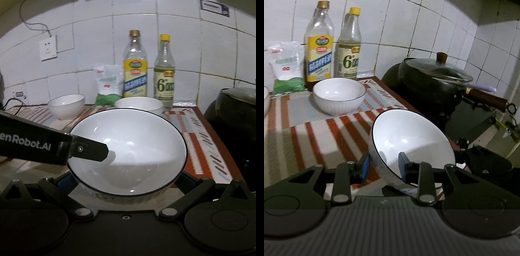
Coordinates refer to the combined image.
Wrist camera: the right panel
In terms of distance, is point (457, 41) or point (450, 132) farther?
point (457, 41)

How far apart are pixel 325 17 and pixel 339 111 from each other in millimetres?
258

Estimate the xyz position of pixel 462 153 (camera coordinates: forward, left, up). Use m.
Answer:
(0.190, -0.101, -0.037)

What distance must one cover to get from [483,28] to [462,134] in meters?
0.832

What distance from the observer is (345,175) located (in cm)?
8.3

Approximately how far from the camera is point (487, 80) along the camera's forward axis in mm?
817

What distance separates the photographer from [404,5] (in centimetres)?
39.8

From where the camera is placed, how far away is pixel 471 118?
57.7 cm

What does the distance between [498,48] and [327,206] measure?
43.63 inches

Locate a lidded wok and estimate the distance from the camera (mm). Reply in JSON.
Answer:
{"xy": [436, 78], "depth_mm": 386}

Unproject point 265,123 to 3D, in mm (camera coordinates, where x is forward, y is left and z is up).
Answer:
(233, 278, 6)

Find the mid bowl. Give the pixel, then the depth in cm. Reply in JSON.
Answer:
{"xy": [339, 94], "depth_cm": 34.4}

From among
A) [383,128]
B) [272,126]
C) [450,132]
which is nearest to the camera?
[383,128]

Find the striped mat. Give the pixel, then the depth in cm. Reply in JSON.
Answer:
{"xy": [302, 137], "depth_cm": 24.0}

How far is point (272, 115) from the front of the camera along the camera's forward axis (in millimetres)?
257

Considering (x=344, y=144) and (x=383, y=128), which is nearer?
(x=383, y=128)

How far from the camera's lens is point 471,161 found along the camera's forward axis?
0.167 metres

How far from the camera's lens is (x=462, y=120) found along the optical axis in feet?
1.801

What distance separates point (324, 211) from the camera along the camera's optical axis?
0.161 ft

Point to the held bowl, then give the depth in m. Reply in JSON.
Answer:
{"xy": [411, 137], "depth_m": 0.218}

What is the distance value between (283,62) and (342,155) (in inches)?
12.24
